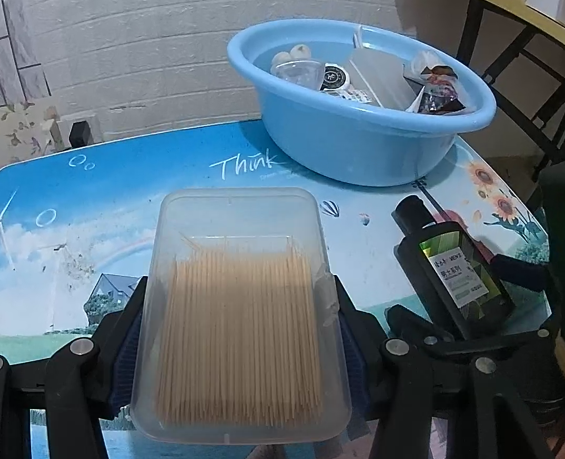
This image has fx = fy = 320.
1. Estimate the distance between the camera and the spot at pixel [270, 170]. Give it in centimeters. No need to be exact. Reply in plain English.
Depth: 28 centimetres.
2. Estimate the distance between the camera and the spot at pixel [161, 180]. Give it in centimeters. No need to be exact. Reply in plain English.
Depth: 26 centimetres.
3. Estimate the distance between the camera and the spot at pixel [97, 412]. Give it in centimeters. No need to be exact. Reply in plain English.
Depth: 6 centimetres.
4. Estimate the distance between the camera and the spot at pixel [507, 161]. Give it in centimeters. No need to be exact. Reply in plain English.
Depth: 113 centimetres.
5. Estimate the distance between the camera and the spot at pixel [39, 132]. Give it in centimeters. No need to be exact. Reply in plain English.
Depth: 63 centimetres.
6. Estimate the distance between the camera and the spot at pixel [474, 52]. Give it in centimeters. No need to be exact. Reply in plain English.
Depth: 65 centimetres.
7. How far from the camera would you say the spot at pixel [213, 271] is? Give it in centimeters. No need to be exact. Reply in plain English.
Maybe 11 centimetres.
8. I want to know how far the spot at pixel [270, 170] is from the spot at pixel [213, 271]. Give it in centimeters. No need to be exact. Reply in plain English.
It's about 18 centimetres.
